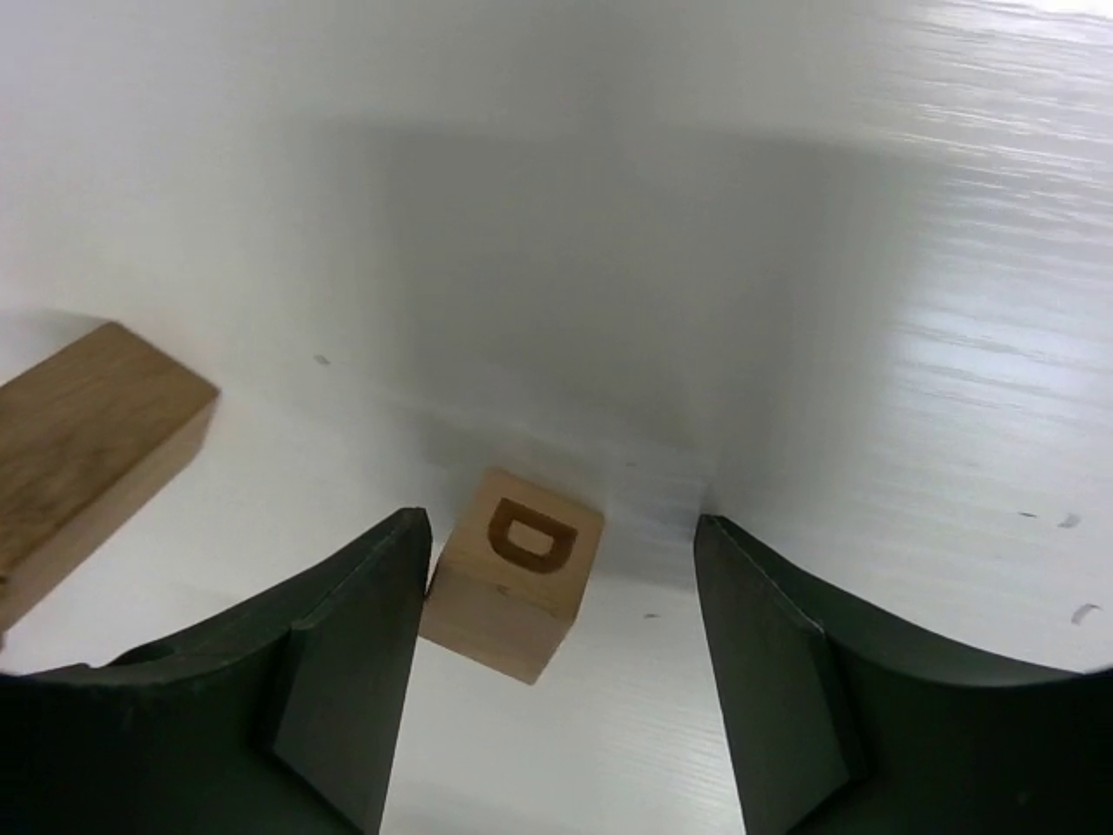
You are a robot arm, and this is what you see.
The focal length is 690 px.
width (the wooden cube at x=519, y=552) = 0.028 m
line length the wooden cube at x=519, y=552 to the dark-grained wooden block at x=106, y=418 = 0.092 m
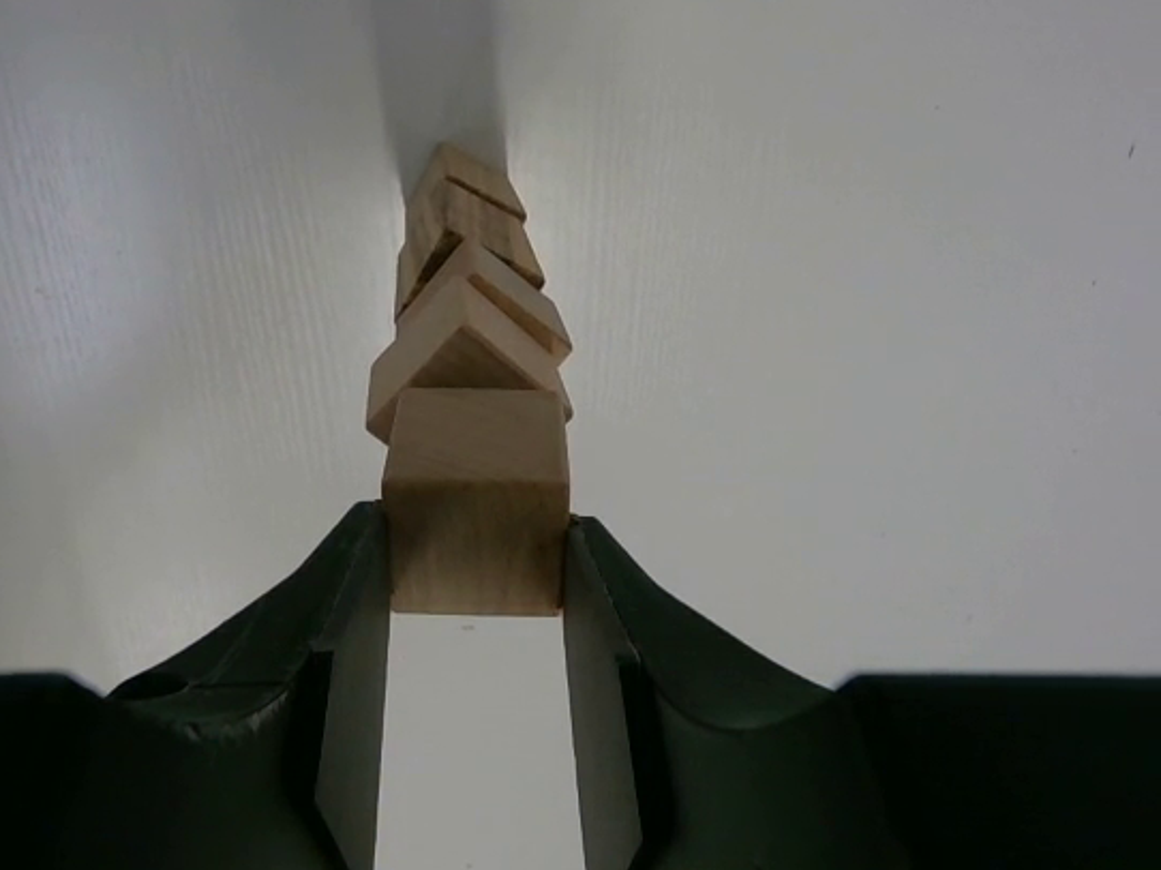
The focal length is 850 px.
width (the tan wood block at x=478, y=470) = 0.029 m
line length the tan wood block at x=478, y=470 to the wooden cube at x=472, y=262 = 0.071 m
